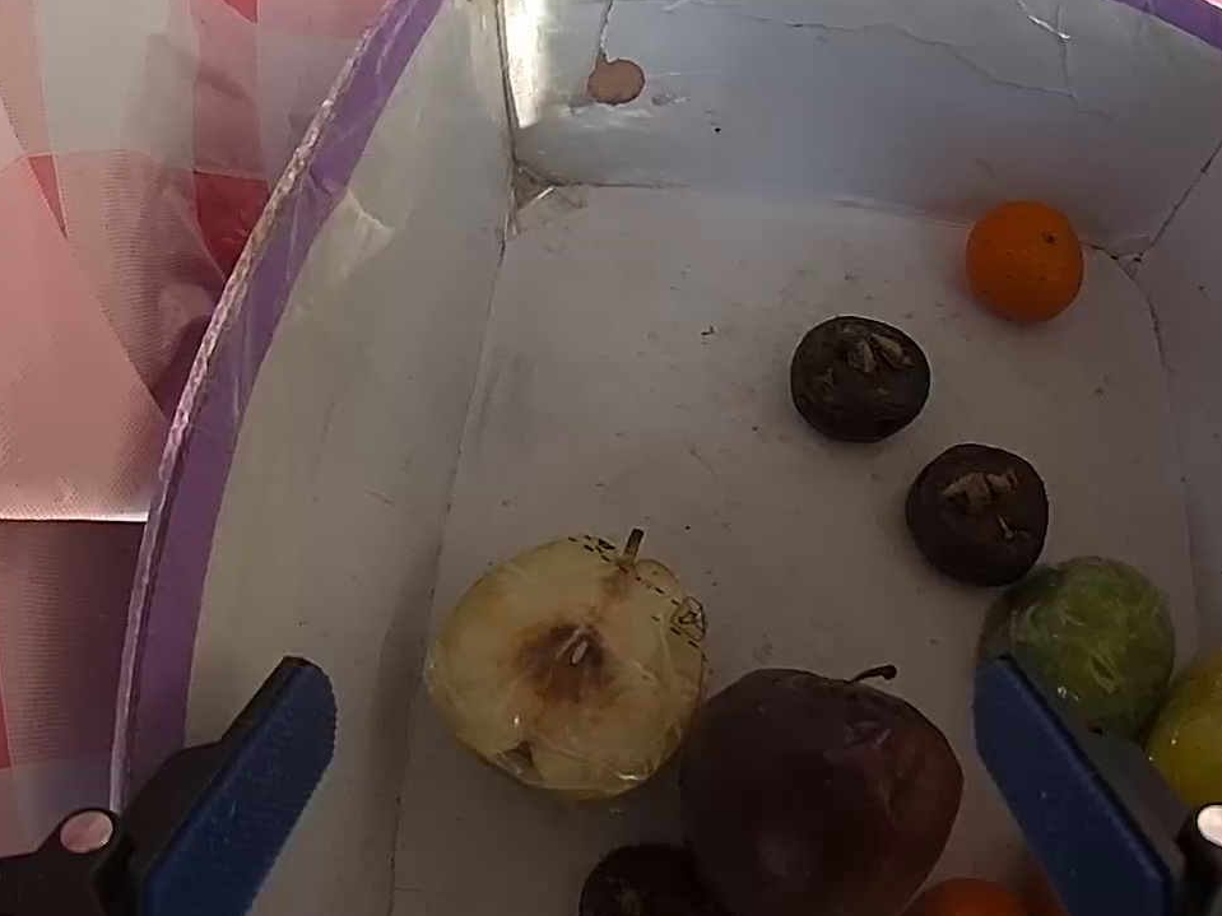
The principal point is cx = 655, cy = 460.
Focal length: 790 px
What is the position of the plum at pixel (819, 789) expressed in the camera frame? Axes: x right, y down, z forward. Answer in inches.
(1.2, 2.5, 5.3)
